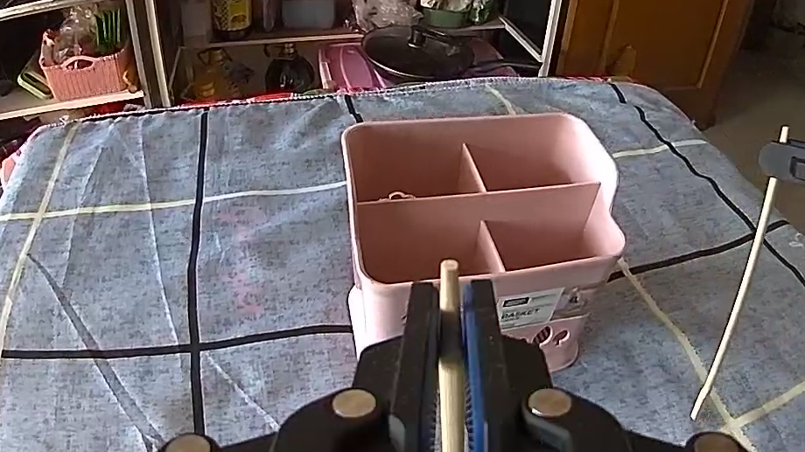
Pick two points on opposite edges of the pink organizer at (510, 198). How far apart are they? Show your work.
Real span ≈ 15.4 cm
Edge pixels: (354, 250), (623, 238)
Apparent span = sqrt((623 - 354)^2 + (250 - 238)^2) = 269 px
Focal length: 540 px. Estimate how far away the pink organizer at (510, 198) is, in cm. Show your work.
Distance = focal length * real span / apparent span = 540 * 15.4 / 269 = 30.9 cm
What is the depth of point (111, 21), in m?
1.043
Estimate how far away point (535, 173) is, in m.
0.348
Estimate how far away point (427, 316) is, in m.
0.106
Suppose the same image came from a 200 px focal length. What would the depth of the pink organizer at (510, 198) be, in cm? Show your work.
Distance = focal length * real span / apparent span = 200 * 15.4 / 269 = 11.4 cm
